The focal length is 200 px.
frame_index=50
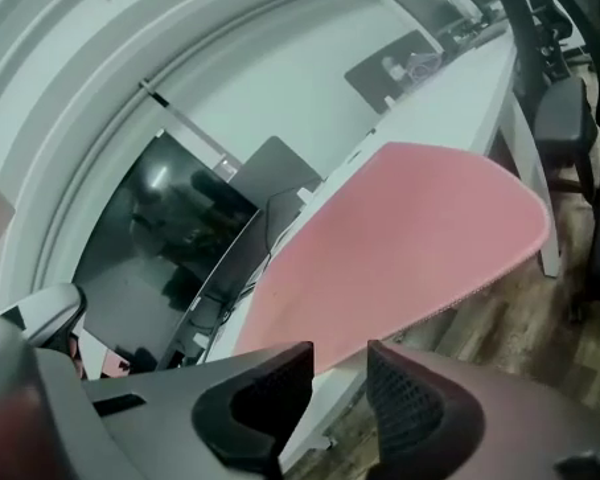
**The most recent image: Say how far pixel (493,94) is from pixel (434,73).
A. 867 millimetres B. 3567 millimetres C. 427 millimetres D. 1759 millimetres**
A

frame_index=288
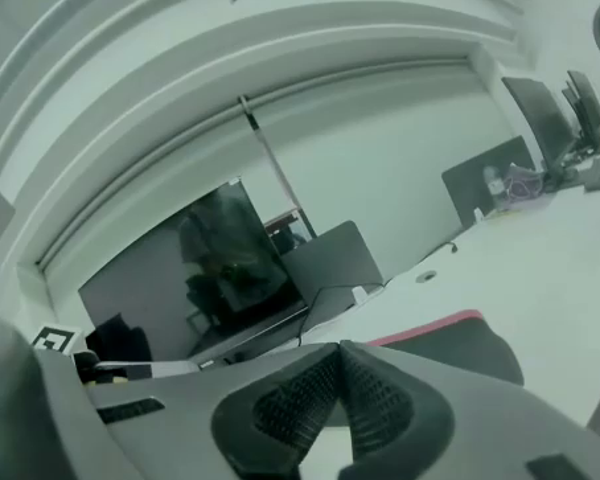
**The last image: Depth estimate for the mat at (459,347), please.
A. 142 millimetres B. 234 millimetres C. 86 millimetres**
B

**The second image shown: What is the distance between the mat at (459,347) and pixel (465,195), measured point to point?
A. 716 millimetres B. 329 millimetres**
A

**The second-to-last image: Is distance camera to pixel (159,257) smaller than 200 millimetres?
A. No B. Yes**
A

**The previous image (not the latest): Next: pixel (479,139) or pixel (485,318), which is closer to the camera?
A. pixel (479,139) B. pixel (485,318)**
A

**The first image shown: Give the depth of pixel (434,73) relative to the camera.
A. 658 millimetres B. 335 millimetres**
A

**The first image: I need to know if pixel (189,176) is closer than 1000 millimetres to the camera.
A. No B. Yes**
B

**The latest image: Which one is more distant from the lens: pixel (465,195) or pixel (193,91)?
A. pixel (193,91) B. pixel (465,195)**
A

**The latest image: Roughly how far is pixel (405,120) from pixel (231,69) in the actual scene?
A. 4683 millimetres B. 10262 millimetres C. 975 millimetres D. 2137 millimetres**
C

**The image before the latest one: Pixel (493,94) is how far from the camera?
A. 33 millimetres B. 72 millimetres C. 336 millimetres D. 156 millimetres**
D

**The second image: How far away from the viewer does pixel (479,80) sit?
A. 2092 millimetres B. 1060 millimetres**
B

